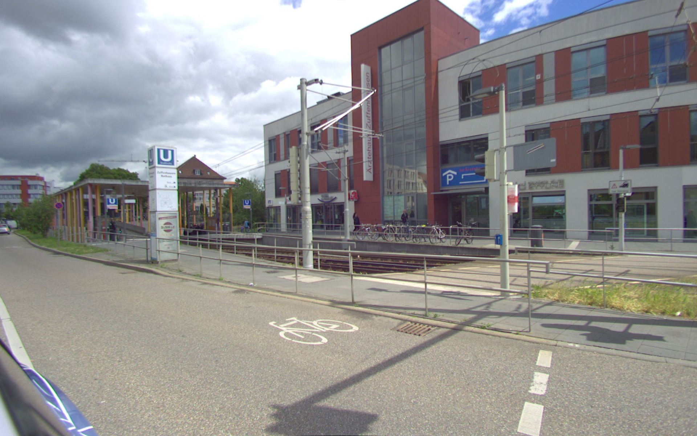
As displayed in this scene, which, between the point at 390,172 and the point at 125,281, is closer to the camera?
the point at 125,281

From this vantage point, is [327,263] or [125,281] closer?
[125,281]

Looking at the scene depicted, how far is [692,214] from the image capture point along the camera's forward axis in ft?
66.8

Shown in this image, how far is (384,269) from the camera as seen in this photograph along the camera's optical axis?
1322 cm

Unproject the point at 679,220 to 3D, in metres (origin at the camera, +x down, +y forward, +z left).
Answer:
(0.19, 18.16, -16.88)

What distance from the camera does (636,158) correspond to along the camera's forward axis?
1894 cm

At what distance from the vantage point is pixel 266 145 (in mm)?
42823

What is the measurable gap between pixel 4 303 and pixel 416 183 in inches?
910

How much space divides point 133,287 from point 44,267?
7949 millimetres

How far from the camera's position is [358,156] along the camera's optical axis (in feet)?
98.8

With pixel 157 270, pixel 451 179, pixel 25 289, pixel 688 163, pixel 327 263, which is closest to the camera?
pixel 25 289

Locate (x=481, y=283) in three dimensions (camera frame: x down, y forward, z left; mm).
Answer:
(1585, 8917, -3421)

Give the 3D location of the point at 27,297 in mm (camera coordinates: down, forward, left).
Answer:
(1685, 7841, 6828)

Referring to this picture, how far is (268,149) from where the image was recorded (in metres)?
42.6

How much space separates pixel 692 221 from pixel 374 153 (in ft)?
64.9

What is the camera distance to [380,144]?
93.8ft

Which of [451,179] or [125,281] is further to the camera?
[451,179]

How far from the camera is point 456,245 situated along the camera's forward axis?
19324 mm

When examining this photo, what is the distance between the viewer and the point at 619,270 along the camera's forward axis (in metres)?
10.1

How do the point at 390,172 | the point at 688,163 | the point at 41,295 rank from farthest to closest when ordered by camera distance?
the point at 390,172, the point at 688,163, the point at 41,295

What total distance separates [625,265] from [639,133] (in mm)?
11398

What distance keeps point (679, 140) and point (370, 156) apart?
1811 centimetres

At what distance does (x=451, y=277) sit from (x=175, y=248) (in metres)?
9.48
